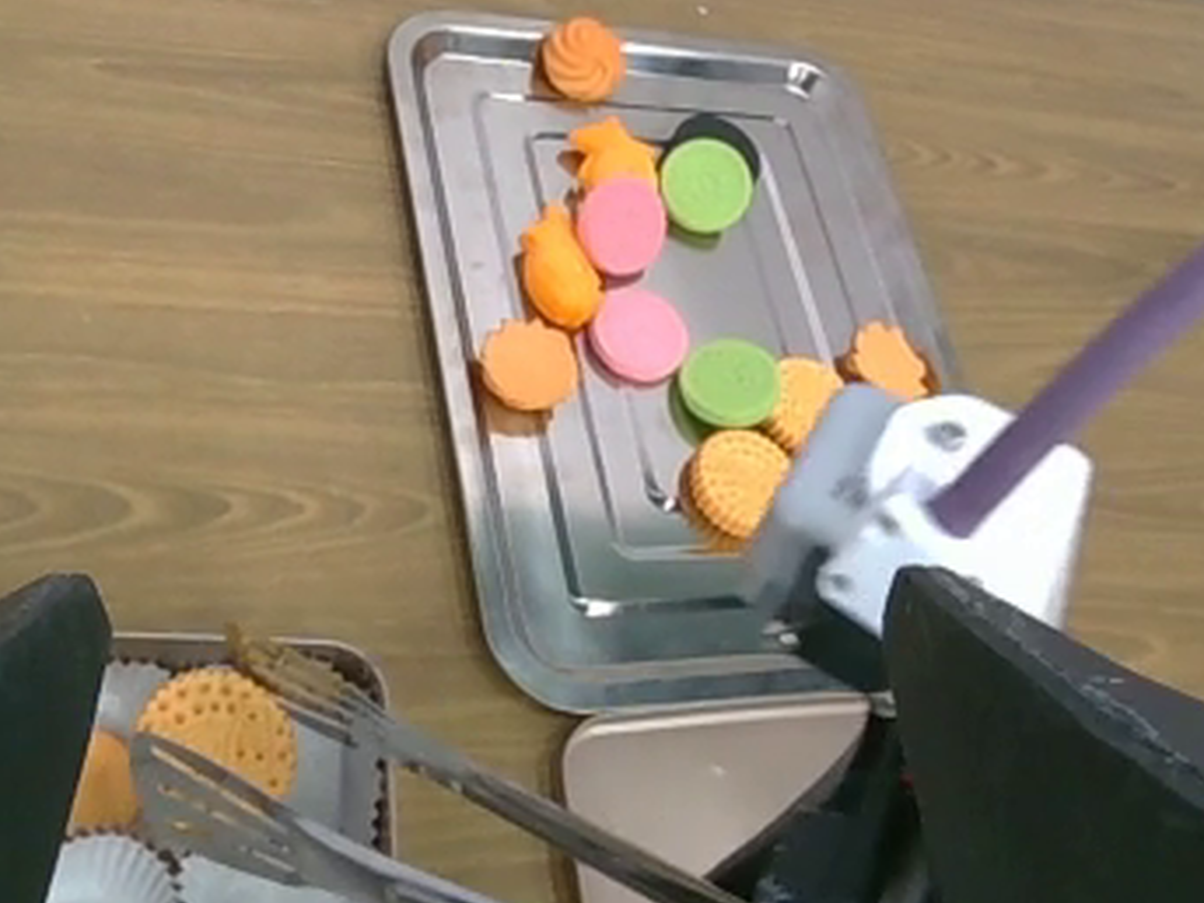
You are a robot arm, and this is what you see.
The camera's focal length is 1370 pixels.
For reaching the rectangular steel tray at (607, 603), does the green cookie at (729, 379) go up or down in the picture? Down.
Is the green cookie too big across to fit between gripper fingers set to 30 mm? Yes.
